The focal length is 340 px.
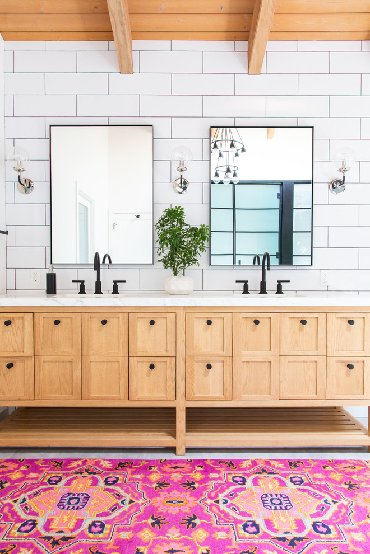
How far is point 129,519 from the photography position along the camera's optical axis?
147 cm

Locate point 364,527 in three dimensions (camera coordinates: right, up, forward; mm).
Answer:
(764, -1066, 1438)

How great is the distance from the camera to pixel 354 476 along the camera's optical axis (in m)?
1.79

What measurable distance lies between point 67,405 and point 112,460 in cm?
40

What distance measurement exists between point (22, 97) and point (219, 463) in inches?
110

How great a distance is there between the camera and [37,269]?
2506mm

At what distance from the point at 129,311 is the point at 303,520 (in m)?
1.29

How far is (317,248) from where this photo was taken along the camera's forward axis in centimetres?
253

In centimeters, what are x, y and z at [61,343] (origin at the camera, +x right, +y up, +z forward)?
(-72, -39, 196)

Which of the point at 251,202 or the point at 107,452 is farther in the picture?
the point at 251,202

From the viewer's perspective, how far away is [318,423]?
2.13 m

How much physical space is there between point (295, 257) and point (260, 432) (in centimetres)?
123

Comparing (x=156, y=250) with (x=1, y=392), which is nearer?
(x=1, y=392)

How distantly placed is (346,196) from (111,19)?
1.97 metres

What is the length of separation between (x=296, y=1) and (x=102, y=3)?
4.22 feet

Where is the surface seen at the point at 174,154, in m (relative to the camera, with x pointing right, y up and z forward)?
(-0.08, 0.87, 2.38)

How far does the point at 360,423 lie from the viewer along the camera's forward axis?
84.3 inches

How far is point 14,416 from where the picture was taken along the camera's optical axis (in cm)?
222

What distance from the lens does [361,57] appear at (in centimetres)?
247

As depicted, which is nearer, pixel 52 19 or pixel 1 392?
pixel 1 392

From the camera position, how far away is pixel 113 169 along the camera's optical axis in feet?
8.07
